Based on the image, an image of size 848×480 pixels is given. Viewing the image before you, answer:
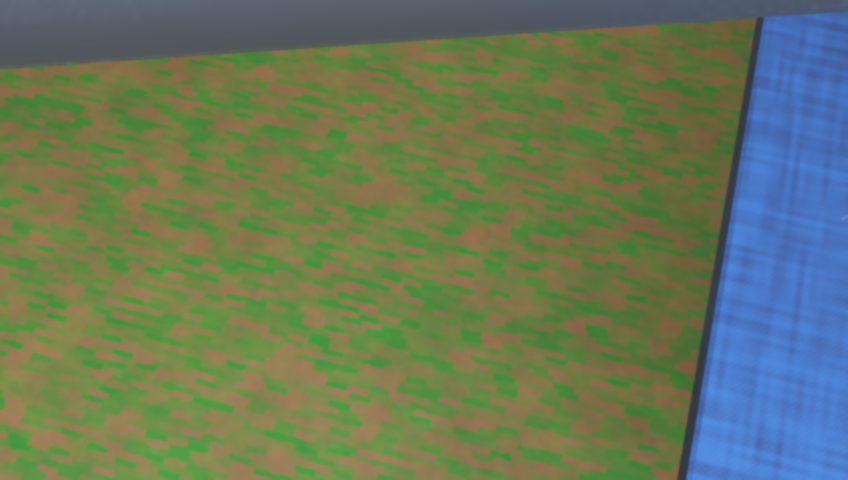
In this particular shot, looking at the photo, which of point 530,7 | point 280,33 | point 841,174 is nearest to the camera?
point 530,7

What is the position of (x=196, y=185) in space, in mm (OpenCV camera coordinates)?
(-332, -79, 1617)

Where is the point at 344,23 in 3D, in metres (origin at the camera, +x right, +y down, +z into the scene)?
(-0.013, -0.035, 0.180)

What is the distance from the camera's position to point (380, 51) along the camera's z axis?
5.719ft

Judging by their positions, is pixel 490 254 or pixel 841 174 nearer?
pixel 841 174

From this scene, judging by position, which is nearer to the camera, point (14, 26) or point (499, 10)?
point (499, 10)

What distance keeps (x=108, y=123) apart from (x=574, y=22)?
1593 mm

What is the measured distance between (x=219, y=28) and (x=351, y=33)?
24mm

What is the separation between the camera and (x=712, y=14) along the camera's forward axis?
160mm

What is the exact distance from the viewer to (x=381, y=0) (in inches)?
6.76

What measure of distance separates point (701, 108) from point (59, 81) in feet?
3.238

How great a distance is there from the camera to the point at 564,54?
173.9 centimetres

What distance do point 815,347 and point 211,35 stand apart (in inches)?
13.76

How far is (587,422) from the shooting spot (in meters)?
1.433

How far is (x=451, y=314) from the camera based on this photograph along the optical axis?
151.1 centimetres

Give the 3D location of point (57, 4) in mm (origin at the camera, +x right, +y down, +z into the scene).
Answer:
(-64, -41, 195)

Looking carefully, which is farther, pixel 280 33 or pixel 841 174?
pixel 841 174

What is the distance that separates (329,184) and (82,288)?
375mm

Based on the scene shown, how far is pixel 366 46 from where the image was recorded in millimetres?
1748

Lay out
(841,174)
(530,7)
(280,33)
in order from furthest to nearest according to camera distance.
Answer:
(841,174), (280,33), (530,7)

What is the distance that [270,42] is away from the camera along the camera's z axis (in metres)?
0.191

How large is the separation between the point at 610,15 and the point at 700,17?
0.043 feet

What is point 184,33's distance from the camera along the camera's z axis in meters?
0.192
